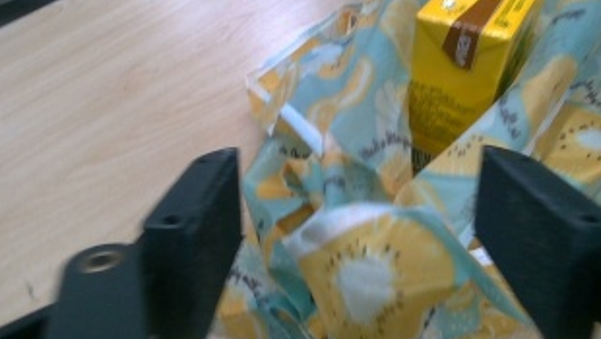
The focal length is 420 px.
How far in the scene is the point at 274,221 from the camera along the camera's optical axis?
19.3 cm

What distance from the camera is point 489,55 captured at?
0.168 metres

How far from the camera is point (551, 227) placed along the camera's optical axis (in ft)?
0.236

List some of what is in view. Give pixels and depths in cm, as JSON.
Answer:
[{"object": "bag", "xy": [371, 277], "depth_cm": 13.8}, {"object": "carton", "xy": [472, 37], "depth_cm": 16.7}]

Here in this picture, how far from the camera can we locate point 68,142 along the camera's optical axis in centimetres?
31.3

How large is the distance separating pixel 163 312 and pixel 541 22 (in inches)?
7.65

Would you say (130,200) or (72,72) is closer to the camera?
(130,200)

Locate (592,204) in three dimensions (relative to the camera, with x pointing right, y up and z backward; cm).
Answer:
(5.1, -0.6, -7.2)

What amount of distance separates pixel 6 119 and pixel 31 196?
0.308ft

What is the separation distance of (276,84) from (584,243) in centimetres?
24.2

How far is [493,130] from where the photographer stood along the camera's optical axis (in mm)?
161

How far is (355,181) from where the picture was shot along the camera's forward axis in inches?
6.71

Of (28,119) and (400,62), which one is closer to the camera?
(400,62)

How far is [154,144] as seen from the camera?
0.300m

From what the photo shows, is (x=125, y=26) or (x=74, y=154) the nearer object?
(x=74, y=154)

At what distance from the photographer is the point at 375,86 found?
0.185 m

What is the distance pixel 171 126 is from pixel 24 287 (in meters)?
0.132

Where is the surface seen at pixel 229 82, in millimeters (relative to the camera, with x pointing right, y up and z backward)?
(-55, 68, -328)
